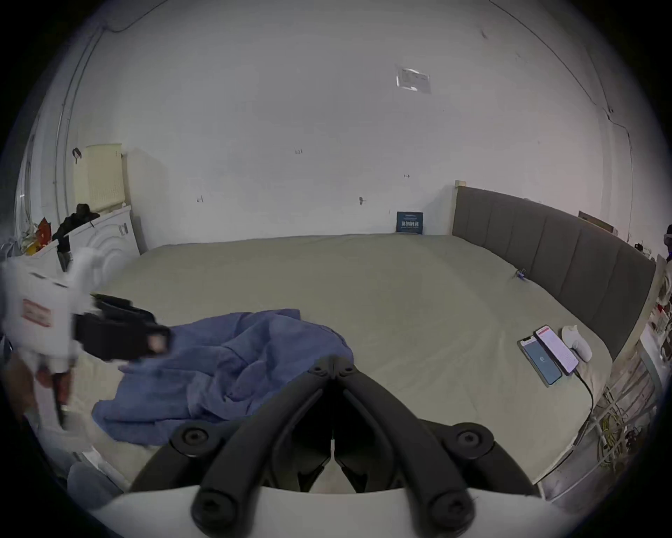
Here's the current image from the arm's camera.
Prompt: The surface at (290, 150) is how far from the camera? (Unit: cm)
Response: 92.9 centimetres

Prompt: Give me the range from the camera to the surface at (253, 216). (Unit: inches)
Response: 41.9 inches

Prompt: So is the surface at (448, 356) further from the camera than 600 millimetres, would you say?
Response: no

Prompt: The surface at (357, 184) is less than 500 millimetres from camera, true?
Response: no

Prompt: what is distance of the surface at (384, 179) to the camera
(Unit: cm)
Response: 103.2 centimetres

